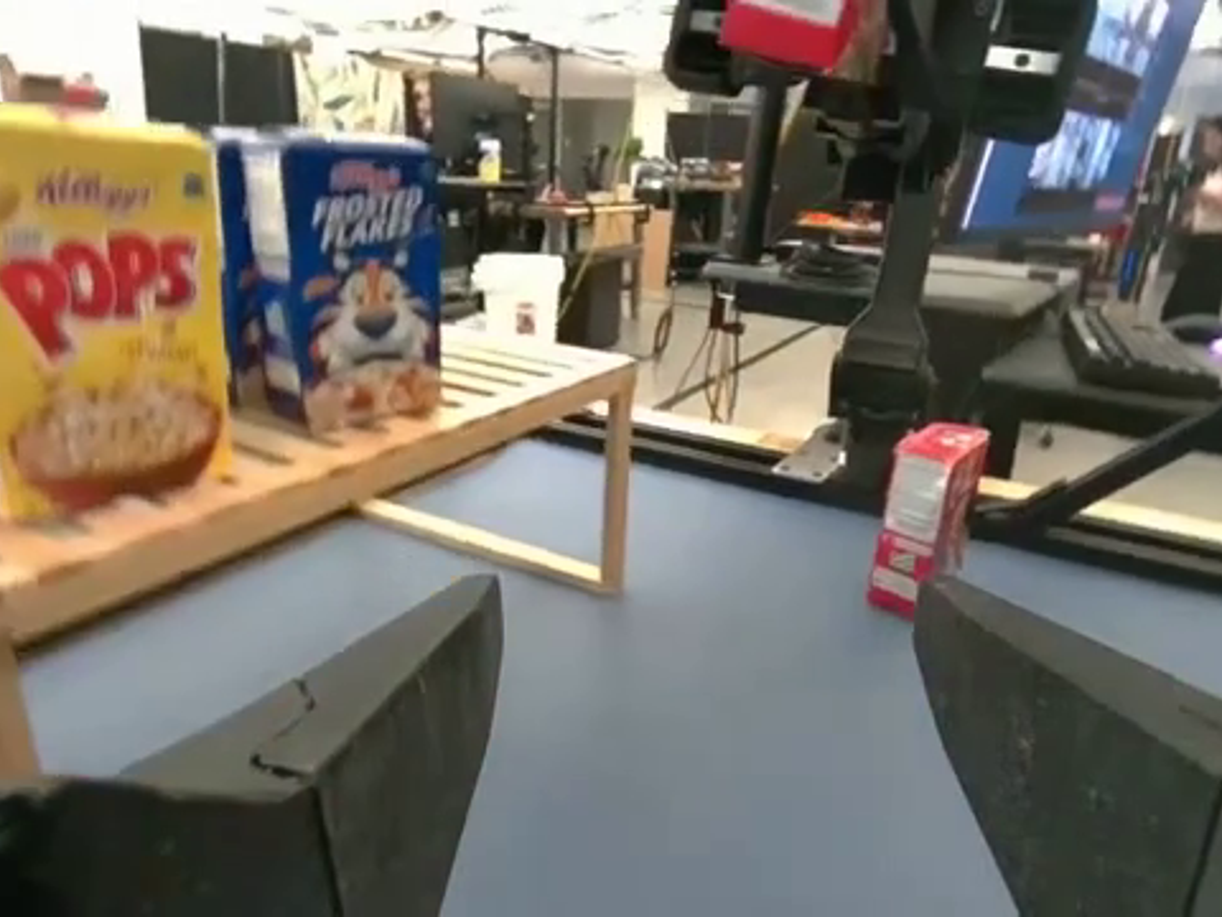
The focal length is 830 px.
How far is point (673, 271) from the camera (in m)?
5.306
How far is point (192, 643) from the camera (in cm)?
49.9
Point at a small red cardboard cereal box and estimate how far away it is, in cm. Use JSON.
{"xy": [930, 480], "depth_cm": 53.9}
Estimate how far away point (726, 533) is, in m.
0.691
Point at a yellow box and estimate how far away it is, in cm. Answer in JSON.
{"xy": [64, 194], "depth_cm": 24.4}
